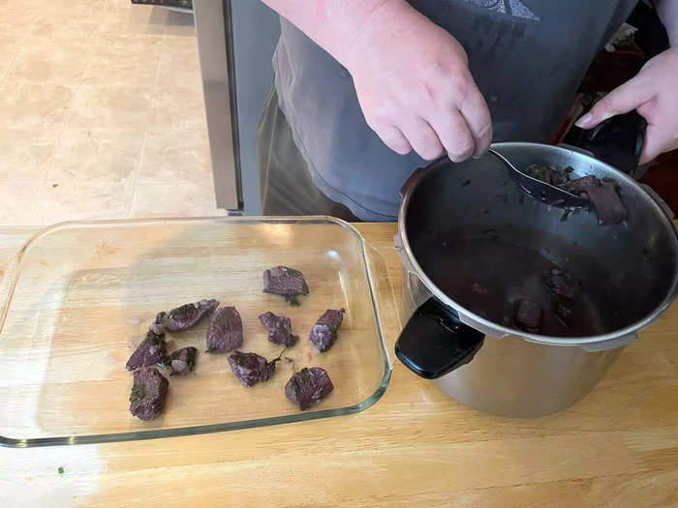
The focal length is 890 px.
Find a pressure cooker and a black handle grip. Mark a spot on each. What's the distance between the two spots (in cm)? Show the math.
Pressure cooker: at (509, 266), depth ≈ 80.5 cm
Black handle grip: at (437, 341), depth ≈ 66.3 cm
Difference across the image ≈ 9.7 cm
Depth difference = 80.5 - 66.3 = 14.2 cm
Straight-line distance = √(difference across the image² + depth difference²) = √(9.7² + 14.2²) = 17.2 cm
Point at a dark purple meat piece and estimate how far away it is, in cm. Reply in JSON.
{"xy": [183, 316], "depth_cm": 81.6}
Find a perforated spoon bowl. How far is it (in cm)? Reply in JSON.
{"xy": [541, 188], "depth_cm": 78.5}
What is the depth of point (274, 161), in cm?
107.1
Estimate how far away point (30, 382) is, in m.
0.767
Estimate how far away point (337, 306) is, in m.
0.861
